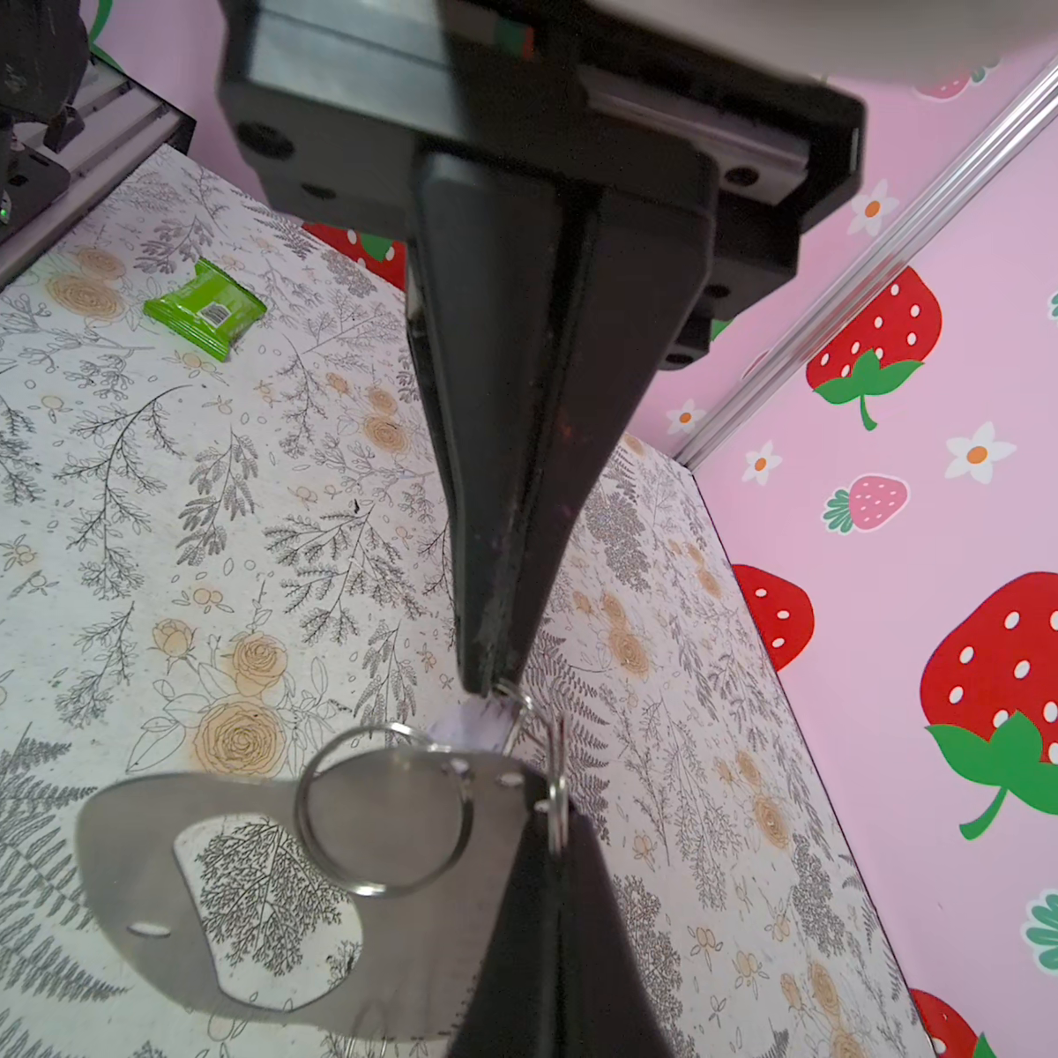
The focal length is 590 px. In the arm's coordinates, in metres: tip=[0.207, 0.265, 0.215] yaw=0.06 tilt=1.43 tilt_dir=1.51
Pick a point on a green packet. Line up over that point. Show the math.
Green packet: at (212, 306)
Spot straight below the gripper: below the picture
Gap right in the picture ≈ -0.156 m
Gap up in the picture ≈ 0.373 m
Picture right, in the arm's axes = (cos(yaw), sin(yaw)) = (cos(0.06), sin(0.06)) = (0.998, 0.060)
Picture up, in the arm's axes = (-sin(yaw), cos(yaw)) = (-0.060, 0.998)
Move = gap right × picture right + gap up × picture up = -0.156 × (0.998, 0.060) + 0.373 × (-0.060, 0.998) = (-0.178, 0.363) m
Target = tip + move = (0.207, 0.265) + (-0.178, 0.363) = (0.029, 0.628) m
Distance to move = √((-0.178)² + 0.363²) = 0.404 m
Lined up to begin with (within 0.02 m)? 0.404 ≥ 0.02, so no
